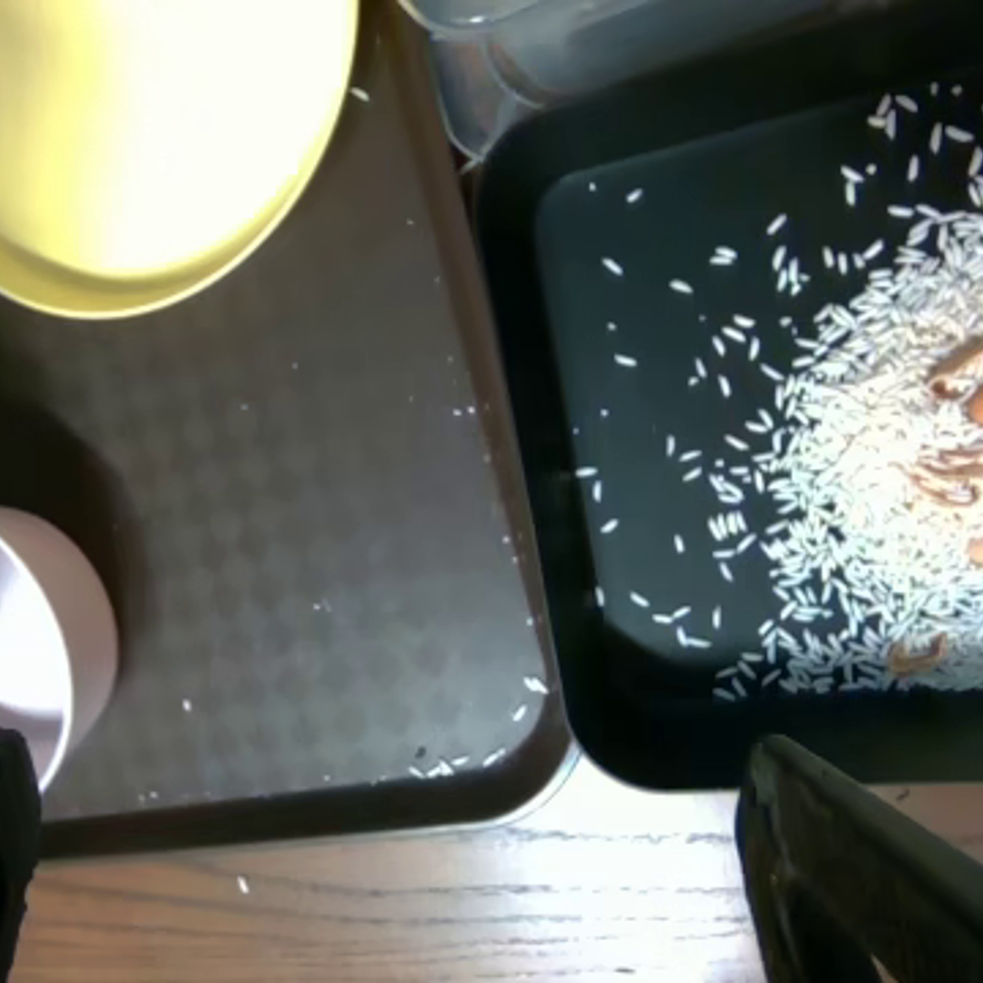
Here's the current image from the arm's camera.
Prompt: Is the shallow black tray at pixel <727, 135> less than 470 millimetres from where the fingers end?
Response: yes

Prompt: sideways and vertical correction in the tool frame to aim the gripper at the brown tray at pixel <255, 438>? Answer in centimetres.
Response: left by 4.4 centimetres, down by 4.2 centimetres

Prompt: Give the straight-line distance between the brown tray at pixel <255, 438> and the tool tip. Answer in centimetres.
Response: roughly 22.5 centimetres

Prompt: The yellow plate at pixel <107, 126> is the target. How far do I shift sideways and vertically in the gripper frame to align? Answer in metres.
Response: left by 0.096 metres, up by 0.058 metres

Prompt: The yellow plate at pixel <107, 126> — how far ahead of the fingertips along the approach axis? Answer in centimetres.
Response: roughly 26.0 centimetres

